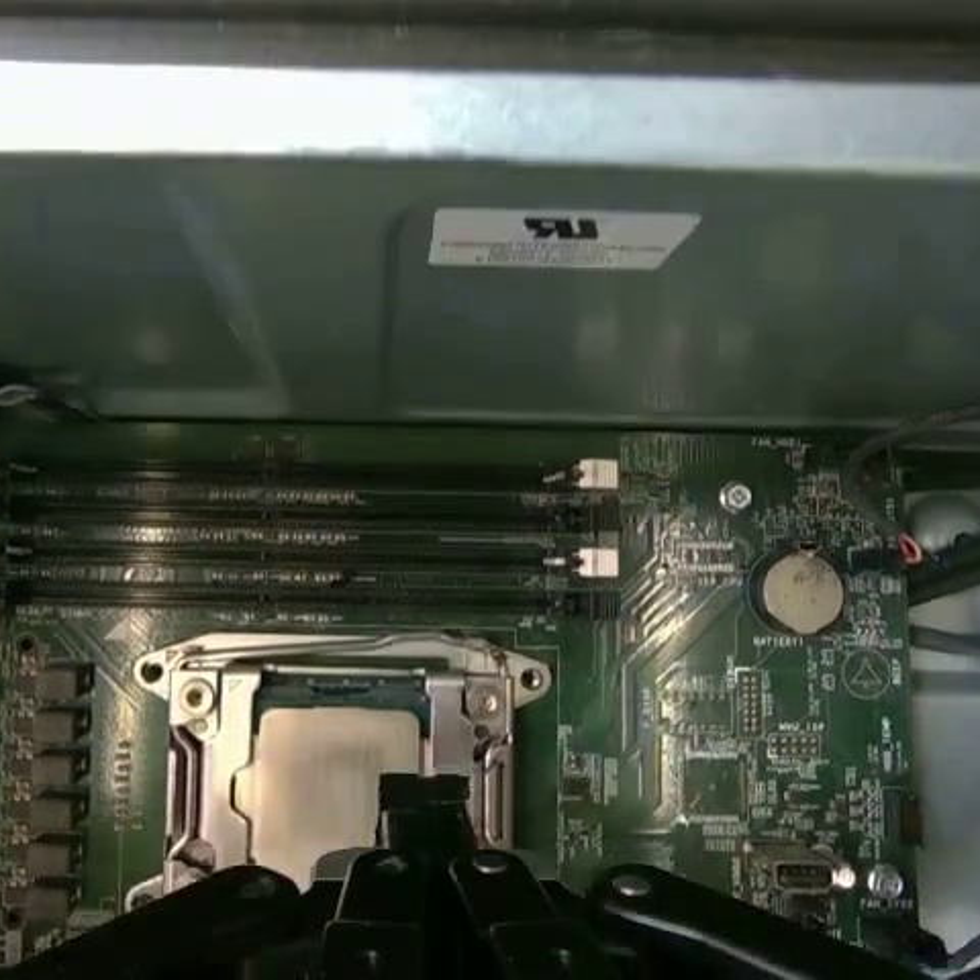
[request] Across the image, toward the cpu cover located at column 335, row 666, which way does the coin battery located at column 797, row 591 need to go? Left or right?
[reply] left
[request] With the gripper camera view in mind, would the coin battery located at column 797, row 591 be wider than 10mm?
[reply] yes
